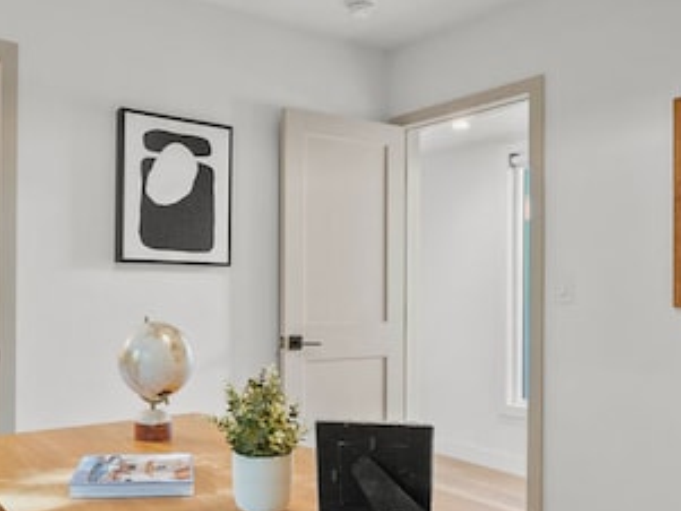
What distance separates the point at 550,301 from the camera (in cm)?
316

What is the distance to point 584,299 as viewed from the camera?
3045 millimetres

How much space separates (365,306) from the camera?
11.9 feet

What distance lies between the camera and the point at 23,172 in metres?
2.54

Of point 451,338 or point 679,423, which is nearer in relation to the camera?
point 679,423

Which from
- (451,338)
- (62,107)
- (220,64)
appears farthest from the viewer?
(451,338)

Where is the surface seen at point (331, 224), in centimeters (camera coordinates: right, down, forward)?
(-7, -15, 351)

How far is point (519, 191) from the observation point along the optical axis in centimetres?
478

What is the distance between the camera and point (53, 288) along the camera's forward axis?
261 cm

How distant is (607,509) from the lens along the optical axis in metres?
2.93

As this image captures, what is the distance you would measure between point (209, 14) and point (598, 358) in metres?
2.27

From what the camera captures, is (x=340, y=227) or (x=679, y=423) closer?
(x=679, y=423)

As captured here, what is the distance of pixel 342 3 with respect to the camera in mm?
3230

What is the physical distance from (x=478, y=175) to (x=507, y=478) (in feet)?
6.58

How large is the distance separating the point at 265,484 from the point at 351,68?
2909 mm

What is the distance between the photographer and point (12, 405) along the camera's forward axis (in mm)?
2462

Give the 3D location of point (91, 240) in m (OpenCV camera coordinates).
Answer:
(-1.04, -0.06, 2.73)

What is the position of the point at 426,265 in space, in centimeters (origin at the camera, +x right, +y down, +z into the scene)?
(60, 8, 521)

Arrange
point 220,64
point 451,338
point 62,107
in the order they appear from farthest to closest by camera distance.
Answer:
point 451,338 > point 220,64 > point 62,107

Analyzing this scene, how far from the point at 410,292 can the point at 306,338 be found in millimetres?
757

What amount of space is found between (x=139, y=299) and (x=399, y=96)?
6.12ft

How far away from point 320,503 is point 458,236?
3.91m
